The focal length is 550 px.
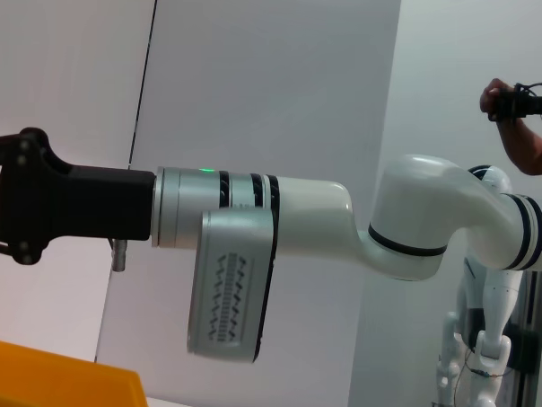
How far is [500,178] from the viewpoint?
196.5cm

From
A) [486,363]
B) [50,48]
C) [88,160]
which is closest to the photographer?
[50,48]

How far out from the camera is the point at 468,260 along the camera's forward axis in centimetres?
193.3

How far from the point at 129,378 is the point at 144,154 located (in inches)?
18.03

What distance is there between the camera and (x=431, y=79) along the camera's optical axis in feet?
7.995

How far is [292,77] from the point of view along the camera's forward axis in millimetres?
865

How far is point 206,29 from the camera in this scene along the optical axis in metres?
0.892

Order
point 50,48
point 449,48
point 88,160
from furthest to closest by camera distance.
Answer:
point 449,48 → point 88,160 → point 50,48

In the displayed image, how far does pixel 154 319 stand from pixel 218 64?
0.418m

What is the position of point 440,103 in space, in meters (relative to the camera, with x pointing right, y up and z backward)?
(0.741, 0.438, -2.427)

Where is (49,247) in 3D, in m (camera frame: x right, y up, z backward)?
(-0.283, -0.056, -0.700)

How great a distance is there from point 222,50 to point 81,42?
24.2 cm

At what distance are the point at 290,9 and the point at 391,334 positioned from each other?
1.898 metres

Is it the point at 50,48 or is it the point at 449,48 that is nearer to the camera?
the point at 50,48

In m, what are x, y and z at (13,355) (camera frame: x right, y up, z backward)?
(-0.250, -0.147, -0.532)

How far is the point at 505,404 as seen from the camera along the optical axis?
1.799 m

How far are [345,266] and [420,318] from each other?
5.818ft

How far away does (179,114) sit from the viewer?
2.904 feet

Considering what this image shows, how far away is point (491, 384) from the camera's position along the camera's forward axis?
163.8 centimetres

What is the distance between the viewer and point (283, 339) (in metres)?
0.824

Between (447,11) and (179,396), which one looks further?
(447,11)

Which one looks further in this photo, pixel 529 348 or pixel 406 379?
pixel 406 379

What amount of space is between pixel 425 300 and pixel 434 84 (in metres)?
0.960
